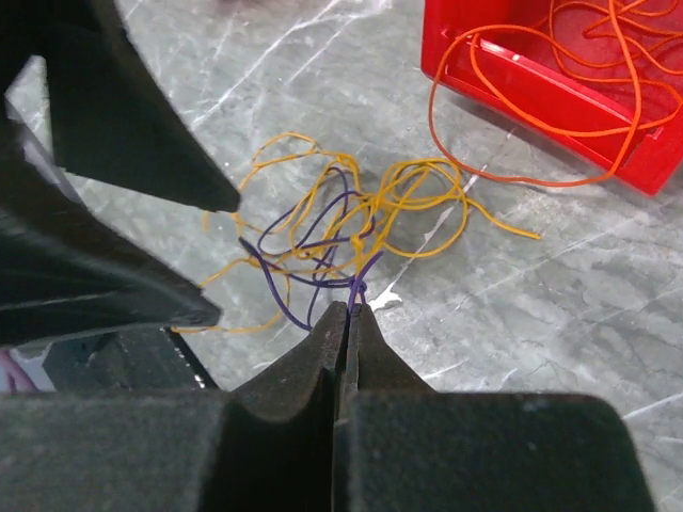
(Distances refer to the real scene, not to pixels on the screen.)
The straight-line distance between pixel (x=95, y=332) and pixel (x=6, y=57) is 0.091 m.
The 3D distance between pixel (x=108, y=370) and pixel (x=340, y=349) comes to 0.334 m.
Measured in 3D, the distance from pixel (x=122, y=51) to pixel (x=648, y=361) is 0.243 m.
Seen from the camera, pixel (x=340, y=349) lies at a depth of 0.101 m.
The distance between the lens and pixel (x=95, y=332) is 0.168 m.
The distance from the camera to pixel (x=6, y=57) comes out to 0.142 m.
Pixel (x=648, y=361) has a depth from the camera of 0.193 m.
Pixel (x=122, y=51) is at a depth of 0.165 m.
